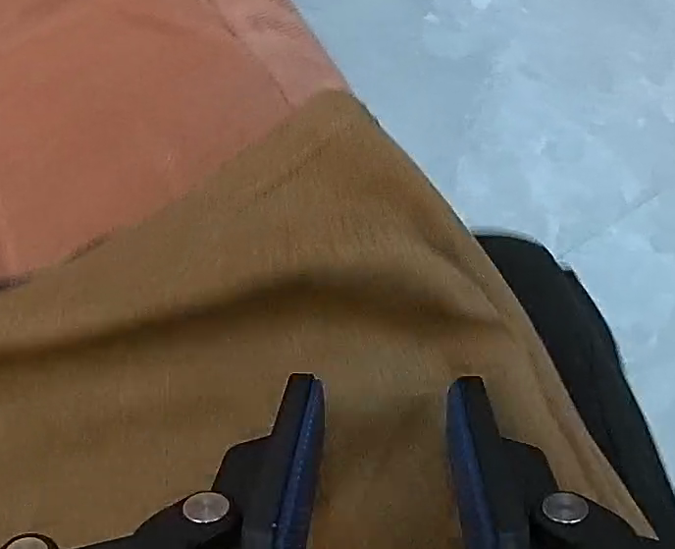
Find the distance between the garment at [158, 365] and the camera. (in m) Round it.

about 0.17m

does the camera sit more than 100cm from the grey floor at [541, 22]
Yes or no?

no

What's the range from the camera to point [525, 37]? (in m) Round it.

about 0.84m

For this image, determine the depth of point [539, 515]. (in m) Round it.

about 0.08m

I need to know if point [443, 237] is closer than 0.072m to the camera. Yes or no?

no

